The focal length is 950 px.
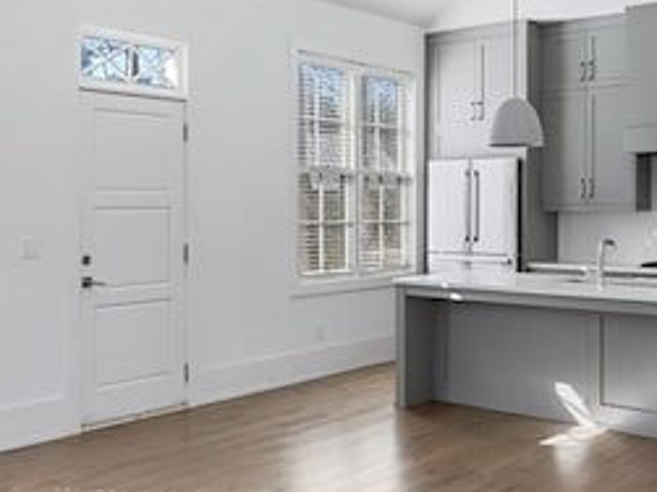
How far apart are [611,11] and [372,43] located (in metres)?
1.86

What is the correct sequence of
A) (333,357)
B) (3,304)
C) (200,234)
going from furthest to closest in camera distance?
(333,357) > (200,234) > (3,304)

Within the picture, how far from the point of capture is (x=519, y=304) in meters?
5.91

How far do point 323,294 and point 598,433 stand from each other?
7.95 feet

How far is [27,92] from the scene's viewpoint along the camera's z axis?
5.23 meters

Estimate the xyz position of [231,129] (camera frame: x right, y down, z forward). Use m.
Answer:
(-0.69, -0.82, 6.58)

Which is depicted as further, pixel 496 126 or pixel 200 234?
pixel 200 234

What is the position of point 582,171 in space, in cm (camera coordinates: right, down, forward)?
(201, -61, 776)

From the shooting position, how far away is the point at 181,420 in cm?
600

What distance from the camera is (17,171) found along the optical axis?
520cm

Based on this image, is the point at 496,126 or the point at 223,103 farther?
the point at 223,103

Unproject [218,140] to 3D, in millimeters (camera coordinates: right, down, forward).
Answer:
(-768, -737, 6483)

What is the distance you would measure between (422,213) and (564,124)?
4.63 feet

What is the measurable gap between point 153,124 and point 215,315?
1.41 metres

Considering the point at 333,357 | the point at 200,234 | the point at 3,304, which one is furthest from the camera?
the point at 333,357

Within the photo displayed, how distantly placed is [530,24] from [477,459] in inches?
158

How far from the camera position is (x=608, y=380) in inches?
228

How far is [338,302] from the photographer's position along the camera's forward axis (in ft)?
24.9

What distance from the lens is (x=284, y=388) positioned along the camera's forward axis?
6.97m

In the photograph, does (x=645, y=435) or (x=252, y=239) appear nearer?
(x=645, y=435)

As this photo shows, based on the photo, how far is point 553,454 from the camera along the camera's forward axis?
528 centimetres

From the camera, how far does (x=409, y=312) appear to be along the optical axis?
248 inches

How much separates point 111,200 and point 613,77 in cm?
413
